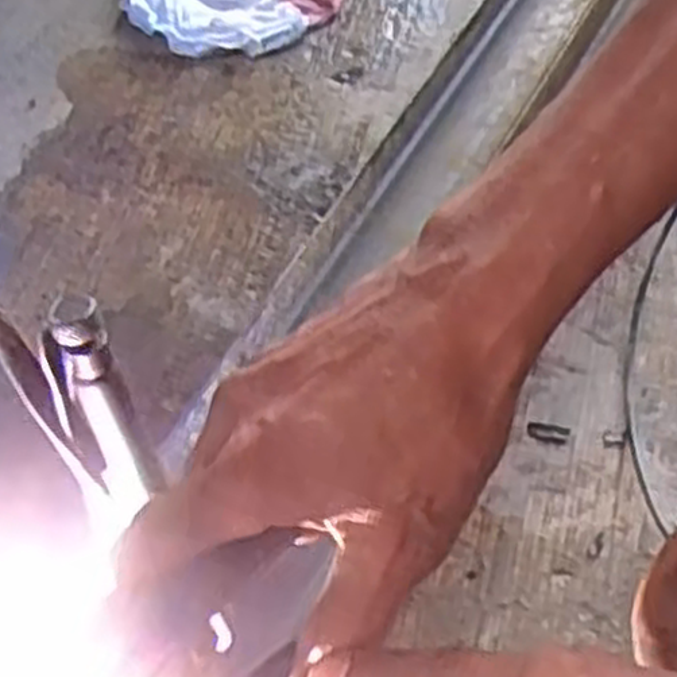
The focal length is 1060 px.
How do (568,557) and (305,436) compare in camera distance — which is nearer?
(305,436)

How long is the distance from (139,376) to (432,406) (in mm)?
376

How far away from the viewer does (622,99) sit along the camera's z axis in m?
0.295

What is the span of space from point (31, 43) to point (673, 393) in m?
0.567

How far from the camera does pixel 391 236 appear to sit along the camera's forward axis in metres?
0.700

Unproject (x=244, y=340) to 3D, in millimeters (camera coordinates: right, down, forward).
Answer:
(-56, 1, 635)

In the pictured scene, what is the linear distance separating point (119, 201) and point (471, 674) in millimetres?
533

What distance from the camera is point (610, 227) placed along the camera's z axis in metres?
0.298

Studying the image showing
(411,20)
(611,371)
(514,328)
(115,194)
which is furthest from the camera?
(411,20)

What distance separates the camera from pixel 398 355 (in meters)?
0.314

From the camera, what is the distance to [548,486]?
60.1cm

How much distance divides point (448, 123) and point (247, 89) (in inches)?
6.20

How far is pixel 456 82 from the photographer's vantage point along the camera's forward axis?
2.553 ft

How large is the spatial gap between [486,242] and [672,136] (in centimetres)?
6.0

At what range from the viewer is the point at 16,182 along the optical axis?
762mm

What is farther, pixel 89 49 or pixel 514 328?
pixel 89 49

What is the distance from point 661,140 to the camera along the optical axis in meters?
0.287

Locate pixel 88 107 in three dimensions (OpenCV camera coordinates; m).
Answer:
(-0.189, -0.175, 0.801)

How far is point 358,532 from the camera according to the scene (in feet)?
1.070

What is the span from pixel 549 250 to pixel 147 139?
0.532m

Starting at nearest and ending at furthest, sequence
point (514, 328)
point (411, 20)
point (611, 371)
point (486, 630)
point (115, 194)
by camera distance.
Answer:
point (514, 328) < point (486, 630) < point (611, 371) < point (115, 194) < point (411, 20)

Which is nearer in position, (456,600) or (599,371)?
(456,600)

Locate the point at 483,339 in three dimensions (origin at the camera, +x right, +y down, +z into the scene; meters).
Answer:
(0.042, 0.000, 0.309)
